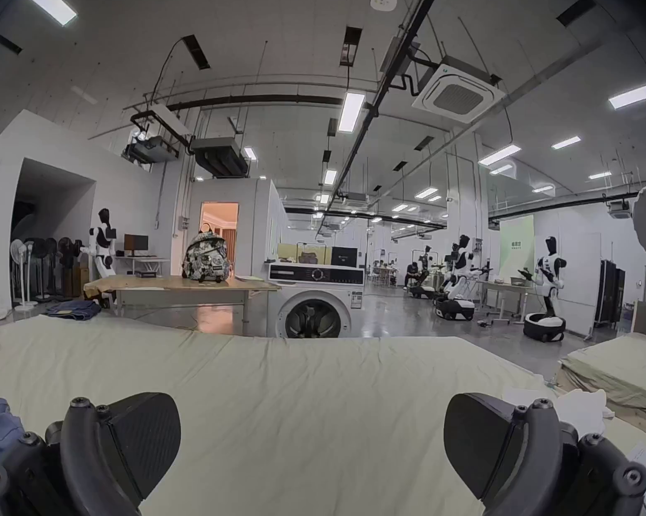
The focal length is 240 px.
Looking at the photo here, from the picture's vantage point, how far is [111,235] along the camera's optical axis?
8.885 feet

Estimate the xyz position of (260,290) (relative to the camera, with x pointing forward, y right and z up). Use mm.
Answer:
(1185, -326, -168)

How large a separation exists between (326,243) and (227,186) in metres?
3.738

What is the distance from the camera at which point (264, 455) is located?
275mm

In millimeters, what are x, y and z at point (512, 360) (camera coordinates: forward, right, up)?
(1908, 2130, -1064)

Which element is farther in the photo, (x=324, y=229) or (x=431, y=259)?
(x=324, y=229)

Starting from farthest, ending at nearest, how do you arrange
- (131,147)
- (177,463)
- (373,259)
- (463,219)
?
(373,259)
(463,219)
(131,147)
(177,463)

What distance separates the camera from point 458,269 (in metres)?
3.888

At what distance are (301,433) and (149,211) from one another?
22.070 feet

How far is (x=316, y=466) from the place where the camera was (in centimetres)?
26.3

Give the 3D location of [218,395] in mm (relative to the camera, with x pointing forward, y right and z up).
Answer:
(424, -229, -298)

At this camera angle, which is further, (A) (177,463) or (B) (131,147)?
(B) (131,147)

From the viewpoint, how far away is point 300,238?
8116 millimetres

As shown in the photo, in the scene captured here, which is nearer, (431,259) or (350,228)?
(431,259)

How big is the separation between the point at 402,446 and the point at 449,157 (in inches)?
310.08

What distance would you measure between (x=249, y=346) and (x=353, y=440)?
1.713 feet

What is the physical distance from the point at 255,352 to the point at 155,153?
20.514 feet

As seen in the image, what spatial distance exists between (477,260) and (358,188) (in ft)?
16.116

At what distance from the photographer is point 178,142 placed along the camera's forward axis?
5080 mm

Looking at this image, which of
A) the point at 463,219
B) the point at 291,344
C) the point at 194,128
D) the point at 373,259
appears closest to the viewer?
the point at 291,344

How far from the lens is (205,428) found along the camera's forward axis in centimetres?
31.1

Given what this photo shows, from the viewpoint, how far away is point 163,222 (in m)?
5.204

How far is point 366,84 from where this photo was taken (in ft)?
12.142
